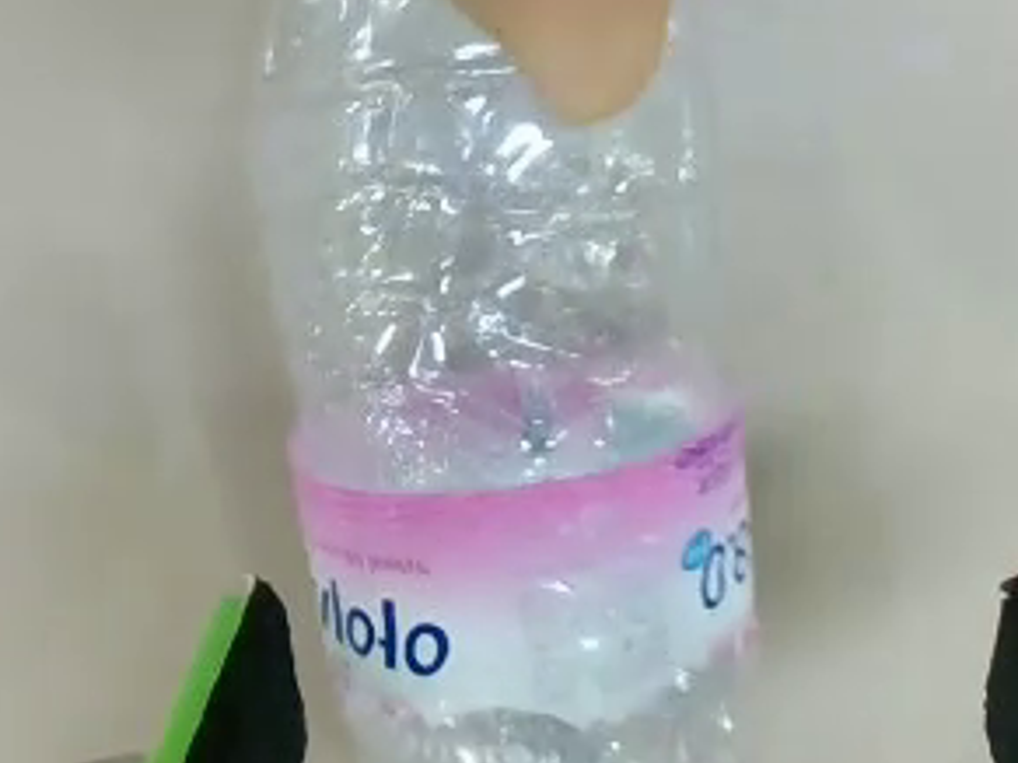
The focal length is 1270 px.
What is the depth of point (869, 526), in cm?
19.4
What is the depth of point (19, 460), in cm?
17.3
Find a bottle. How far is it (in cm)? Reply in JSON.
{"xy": [512, 439], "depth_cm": 13.3}
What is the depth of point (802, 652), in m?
0.195
